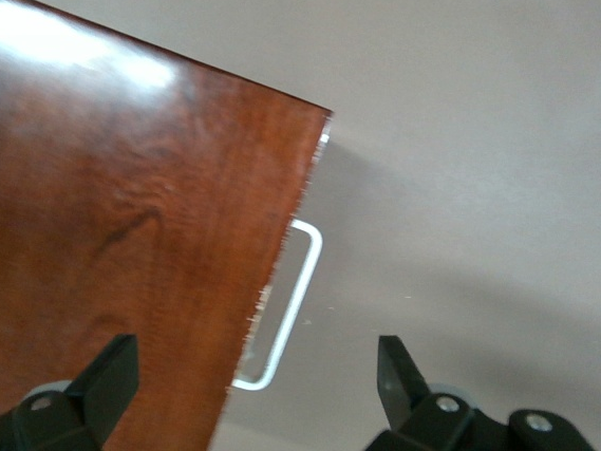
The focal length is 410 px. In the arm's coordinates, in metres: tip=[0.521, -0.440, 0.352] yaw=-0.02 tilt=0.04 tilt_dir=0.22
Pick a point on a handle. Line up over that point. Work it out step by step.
Handle: pixel (252, 384)
Going straight down, the gripper lands at: (263, 268)
Offset right in the picture ≈ -0.022 m
Offset up in the picture ≈ -0.210 m
Picture right, in the arm's axes = (cos(yaw), sin(yaw)) = (cos(-0.02), sin(-0.02)) = (1.000, -0.020)
Picture up, in the arm's axes = (-sin(yaw), cos(yaw)) = (0.020, 1.000)
Move = offset right · picture right + offset up · picture up = -0.022 · (1.000, -0.020) + (-0.210) · (0.020, 1.000) = (-0.026, -0.210) m
Goal = tip + move = (0.521, -0.440) + (-0.026, -0.210) = (0.495, -0.650) m
Length of the move = √((-0.026)² + (-0.210)²) = 0.212 m
Lined up before moving (within 0.02 m)? 0.212 ≥ 0.02, so no
